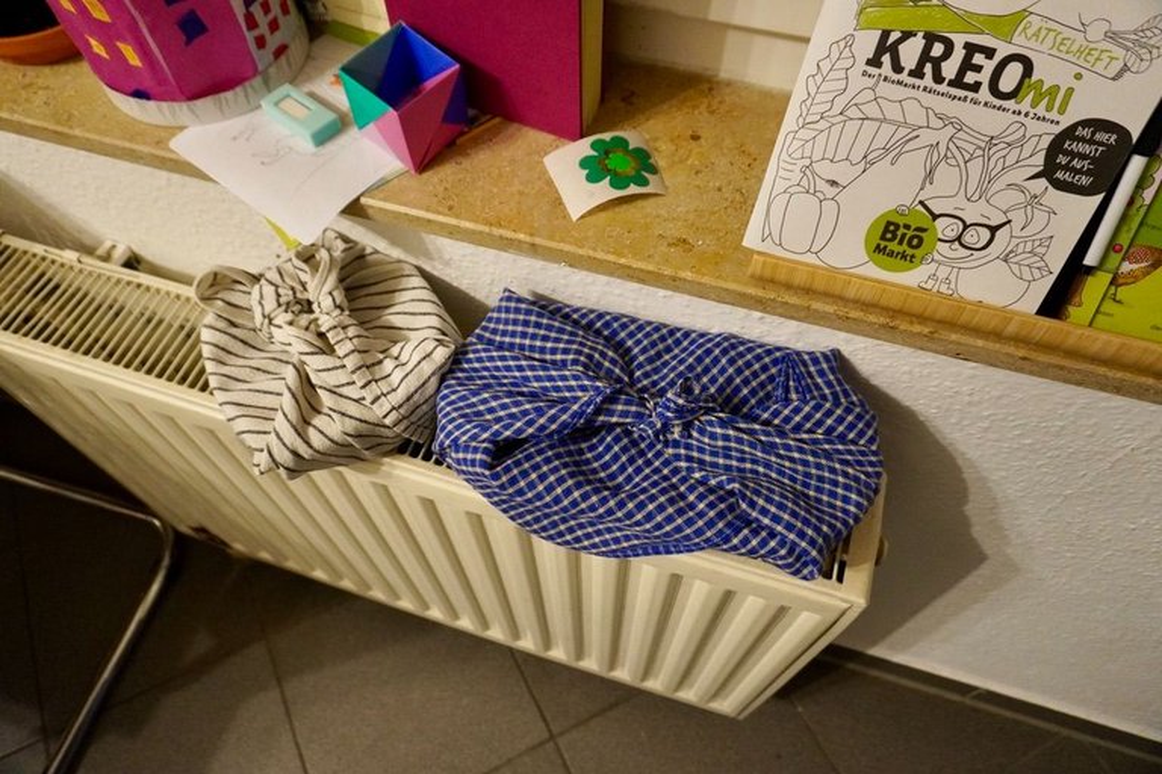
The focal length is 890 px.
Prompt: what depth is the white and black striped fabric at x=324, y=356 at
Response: Approximately 28.8 in

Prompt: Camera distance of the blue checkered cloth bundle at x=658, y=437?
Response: Approximately 27.6 in

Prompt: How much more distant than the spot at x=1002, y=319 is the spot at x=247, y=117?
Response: Approximately 5.0 in

